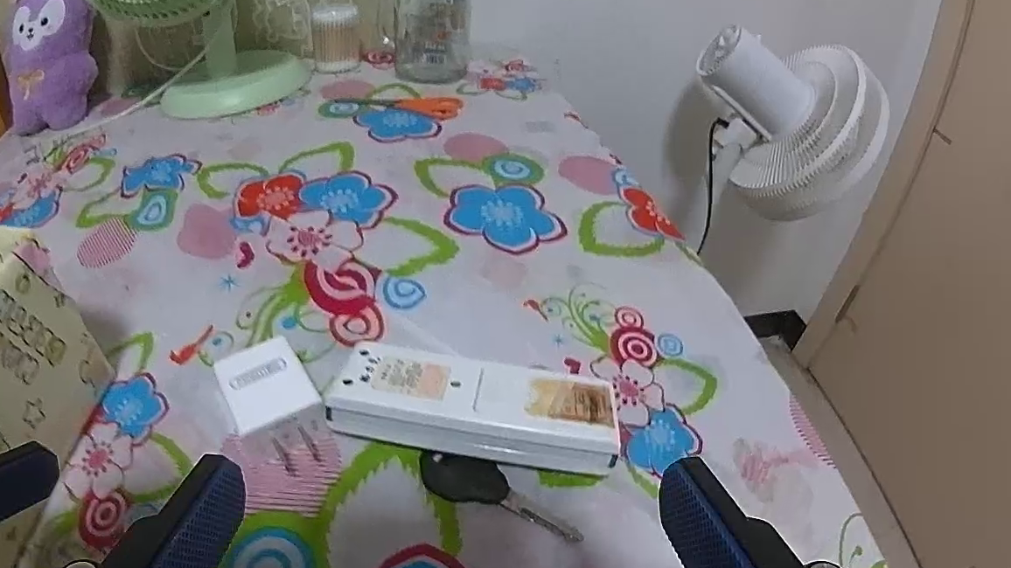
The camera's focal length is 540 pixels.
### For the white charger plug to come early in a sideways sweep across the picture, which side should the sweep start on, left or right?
Left.

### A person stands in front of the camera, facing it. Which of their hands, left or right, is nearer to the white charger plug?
Right.

